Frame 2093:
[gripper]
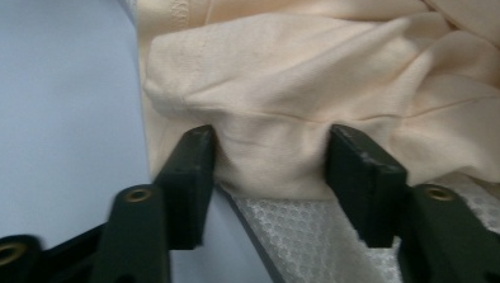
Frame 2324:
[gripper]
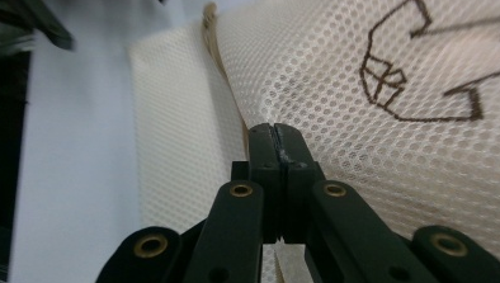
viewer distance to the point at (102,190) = 0.187 metres
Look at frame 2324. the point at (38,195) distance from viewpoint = 0.191 metres
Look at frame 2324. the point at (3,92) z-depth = 0.292 metres
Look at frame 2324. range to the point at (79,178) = 0.194 metres
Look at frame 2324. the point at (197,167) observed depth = 0.185 metres
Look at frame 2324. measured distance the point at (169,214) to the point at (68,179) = 0.080 metres
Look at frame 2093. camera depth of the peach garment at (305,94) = 0.087 metres
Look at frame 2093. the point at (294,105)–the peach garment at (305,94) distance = 0.005 metres
